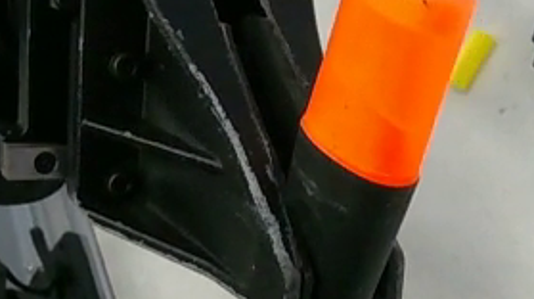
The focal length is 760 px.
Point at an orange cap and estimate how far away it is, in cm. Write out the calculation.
Position in the image: (406, 16)
Opposite edges: (326, 50), (445, 89)
Span in the image = sqrt((445 - 326)**2 + (89 - 50)**2) = 125 px
Physical span ~ 2.0 cm
Distance = focal length * physical span / span in the image = 760 * 2.0 / 125 = 12.2 cm
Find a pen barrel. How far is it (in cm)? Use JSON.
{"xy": [347, 213], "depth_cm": 13.1}
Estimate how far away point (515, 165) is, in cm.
35.2
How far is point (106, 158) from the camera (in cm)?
18.7
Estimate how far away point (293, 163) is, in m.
0.139
